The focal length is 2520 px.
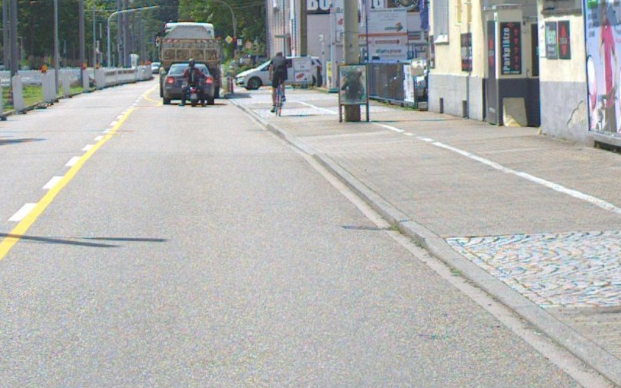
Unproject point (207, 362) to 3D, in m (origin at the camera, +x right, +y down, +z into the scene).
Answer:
(-0.52, 0.85, 12.74)

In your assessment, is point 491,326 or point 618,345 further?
point 491,326

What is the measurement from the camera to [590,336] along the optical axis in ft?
45.9

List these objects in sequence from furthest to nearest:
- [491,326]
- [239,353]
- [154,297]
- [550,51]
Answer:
1. [550,51]
2. [154,297]
3. [491,326]
4. [239,353]

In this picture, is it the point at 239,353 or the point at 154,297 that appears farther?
the point at 154,297

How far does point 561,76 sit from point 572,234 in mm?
21845

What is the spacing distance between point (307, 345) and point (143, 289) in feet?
10.0

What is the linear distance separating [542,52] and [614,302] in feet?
107

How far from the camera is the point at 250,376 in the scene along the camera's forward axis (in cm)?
1215

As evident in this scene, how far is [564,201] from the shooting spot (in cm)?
2427

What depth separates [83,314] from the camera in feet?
49.0

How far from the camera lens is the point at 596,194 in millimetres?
25252

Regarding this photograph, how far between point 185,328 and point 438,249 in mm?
6161

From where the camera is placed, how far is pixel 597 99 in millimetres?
39129

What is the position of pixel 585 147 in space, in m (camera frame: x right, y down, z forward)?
(3.66, -0.62, 33.67)

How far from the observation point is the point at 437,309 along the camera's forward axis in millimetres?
15469

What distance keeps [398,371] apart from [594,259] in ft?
20.6

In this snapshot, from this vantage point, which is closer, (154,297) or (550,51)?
(154,297)

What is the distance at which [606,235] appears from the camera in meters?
20.5

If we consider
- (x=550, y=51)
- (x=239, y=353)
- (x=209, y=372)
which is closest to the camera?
(x=209, y=372)

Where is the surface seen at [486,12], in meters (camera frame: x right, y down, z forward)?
(3.80, -3.88, 54.34)

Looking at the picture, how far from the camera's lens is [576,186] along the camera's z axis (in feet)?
86.9

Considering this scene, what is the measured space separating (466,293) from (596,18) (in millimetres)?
22667
